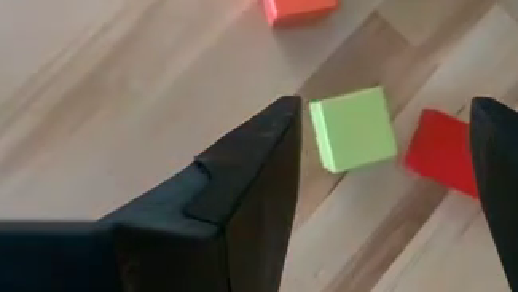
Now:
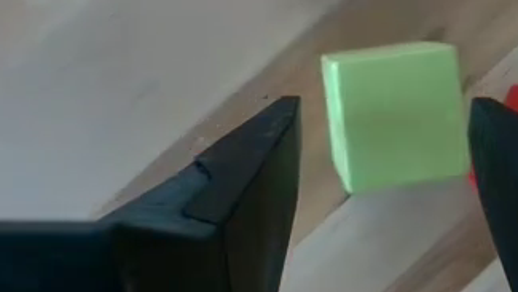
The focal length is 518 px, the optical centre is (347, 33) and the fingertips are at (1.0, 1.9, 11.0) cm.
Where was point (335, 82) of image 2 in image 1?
[319, 112]
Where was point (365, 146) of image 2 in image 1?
[341, 145]
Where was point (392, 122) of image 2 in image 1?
[354, 131]
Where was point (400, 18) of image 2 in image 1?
[352, 76]
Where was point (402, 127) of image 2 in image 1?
[360, 133]
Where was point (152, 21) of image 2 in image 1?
[206, 96]
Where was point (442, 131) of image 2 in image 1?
[382, 132]
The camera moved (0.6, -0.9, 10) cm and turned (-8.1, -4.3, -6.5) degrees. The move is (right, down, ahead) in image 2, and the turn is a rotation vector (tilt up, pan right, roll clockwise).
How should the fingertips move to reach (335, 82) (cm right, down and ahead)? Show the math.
In image 1: (319, 112)
Lens distortion: small
Without the rotation = (319, 112) rotated by (8.1, 4.3, 6.5) degrees = (353, 37)
Parallax in y = 37 - 82 = -45 px
Pixels from centre = 37 - 33 = 4 px
Depth = (focal length · move down - pixels from centre · move ahead) / parallax = (518 · (-0.9) - 4 · 10) / (-45) = (-466.2 - 40) / (-45) = -506.2 / (-45) = 11.2 cm
Right of the camera = (x - centre x) · depth / focal length = (335 - 347) · 11.2 / 518 = -0.3 cm
Down from the camera = (y - centre y) · depth / focal length = (82 - 33) · 11.2 / 518 = 1.1 cm
Offset = (right, down, depth) - fingertips = (-0.3, 1.1, 11.2) - (1.0, 1.9, 11.0) = (-1.3, -0.8, 0.2) cm
Is that point where the fingertips would close? maybe
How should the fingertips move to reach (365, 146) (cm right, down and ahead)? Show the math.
In image 1: (341, 145)
Lens distortion: small
Without the rotation = (341, 145) rotated by (8.1, 4.3, 6.5) degrees = (371, 71)
Parallax in y = 71 - 146 = -75 px
Pixels from centre = 71 - 33 = 38 px
Depth = (focal length · move down - pixels from centre · move ahead) / parallax = (518 · (-0.9) - 38 · 10) / (-75) = (-466.2 - 380) / (-75) = -846.2 / (-75) = 11.3 cm
Right of the camera = (x - centre x) · depth / focal length = (365 - 347) · 11.3 / 518 = 0.4 cm
Down from the camera = (y - centre y) · depth / focal length = (146 - 33) · 11.3 / 518 = 2.5 cm
Offset = (right, down, depth) - fingertips = (0.4, 2.5, 11.3) - (1.0, 1.9, 11.0) = (-0.6, 0.6, 0.3) cm
Is that point where the fingertips would close? yes
